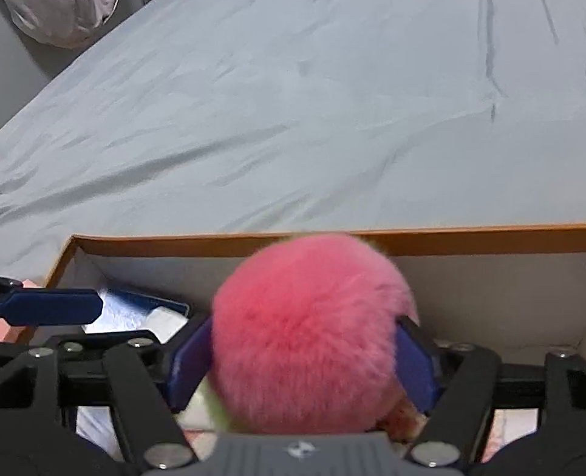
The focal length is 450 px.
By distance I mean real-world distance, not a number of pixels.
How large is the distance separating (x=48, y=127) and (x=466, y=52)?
721 millimetres

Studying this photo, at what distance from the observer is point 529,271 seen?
19.7 cm

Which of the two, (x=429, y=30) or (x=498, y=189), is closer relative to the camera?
(x=498, y=189)

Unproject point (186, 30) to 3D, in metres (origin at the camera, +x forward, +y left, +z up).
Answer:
(0.885, 0.231, 0.437)

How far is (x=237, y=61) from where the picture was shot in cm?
69.8

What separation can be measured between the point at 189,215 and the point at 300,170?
0.12 m

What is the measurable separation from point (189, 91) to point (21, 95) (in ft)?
4.75

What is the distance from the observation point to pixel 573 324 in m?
0.22

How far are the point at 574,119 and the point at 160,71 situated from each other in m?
0.67

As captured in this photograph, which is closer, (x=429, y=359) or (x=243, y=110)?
(x=429, y=359)

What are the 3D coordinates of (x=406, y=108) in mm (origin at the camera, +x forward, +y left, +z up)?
(495, -128, 147)

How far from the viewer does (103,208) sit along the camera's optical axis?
52.5cm

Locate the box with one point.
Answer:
(494, 236)

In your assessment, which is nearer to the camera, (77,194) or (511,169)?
(511,169)

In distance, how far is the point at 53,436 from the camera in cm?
5.8

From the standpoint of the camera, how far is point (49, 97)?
0.86m

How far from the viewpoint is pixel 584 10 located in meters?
0.56

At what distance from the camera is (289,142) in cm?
50.7
